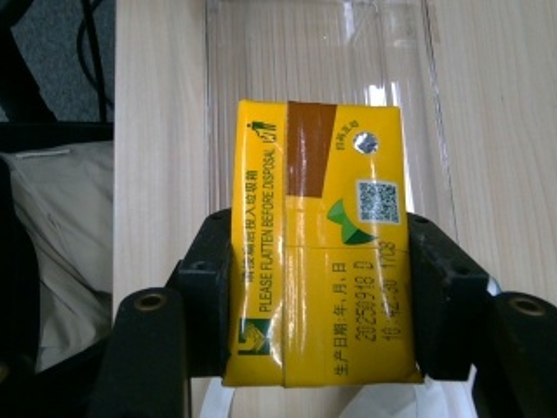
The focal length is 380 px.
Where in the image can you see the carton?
(319, 244)

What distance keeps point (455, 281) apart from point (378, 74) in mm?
311

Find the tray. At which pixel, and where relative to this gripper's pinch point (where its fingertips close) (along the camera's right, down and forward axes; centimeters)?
(319, 53), offset (2.8, -14.6, 22.7)

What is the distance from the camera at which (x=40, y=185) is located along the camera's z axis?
373 millimetres

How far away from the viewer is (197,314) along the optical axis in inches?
2.83

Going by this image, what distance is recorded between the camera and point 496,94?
13.80 inches

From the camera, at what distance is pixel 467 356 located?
7.2cm

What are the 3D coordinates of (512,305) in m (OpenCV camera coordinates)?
(0.040, 0.017, 0.065)

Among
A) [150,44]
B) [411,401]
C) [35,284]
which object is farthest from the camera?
[35,284]

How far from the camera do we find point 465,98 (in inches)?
13.62

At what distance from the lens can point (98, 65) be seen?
93.4 cm

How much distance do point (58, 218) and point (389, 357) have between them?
375 millimetres

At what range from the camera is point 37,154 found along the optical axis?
0.391m

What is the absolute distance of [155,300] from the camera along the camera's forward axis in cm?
6.7

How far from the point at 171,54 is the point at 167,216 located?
0.462 ft

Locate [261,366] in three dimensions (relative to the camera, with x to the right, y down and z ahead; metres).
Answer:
(-0.003, 0.032, 0.077)

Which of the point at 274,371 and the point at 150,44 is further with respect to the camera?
the point at 150,44

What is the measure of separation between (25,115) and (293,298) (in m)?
0.576

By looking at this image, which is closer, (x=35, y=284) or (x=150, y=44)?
(x=150, y=44)
